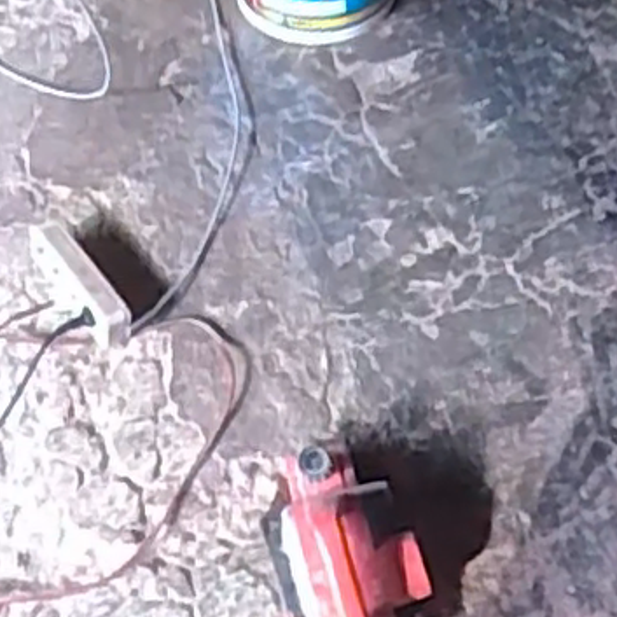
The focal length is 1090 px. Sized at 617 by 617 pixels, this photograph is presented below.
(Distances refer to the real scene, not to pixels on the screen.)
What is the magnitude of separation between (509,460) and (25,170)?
803 mm

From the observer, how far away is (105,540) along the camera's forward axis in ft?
4.264

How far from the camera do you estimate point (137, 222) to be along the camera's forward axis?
4.981ft

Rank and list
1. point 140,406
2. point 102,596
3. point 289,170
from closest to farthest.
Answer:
point 102,596, point 140,406, point 289,170

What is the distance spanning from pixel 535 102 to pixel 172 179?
0.563m

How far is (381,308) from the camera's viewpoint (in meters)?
1.454

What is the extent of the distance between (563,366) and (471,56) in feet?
1.877

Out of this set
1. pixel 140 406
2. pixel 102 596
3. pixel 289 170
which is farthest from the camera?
pixel 289 170

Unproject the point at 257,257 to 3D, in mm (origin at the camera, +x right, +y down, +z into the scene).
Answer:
(-70, -70, 1501)

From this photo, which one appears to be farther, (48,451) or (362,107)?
(362,107)

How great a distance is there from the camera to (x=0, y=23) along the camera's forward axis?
1.726m

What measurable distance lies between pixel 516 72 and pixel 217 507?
824 millimetres

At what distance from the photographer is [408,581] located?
1203mm

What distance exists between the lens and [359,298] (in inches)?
57.65

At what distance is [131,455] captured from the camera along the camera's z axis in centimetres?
135.4

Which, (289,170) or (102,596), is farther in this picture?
(289,170)

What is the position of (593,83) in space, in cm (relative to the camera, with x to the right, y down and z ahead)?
(43.8, -34.7, 167.6)

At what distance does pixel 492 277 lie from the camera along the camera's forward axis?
148.8 cm

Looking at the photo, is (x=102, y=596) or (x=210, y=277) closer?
(x=102, y=596)

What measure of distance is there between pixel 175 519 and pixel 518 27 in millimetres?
969

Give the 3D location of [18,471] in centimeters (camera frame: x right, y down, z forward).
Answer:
(-36.1, 20.1, 135.9)

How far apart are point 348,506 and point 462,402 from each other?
0.814 feet

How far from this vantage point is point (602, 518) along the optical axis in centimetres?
130.4
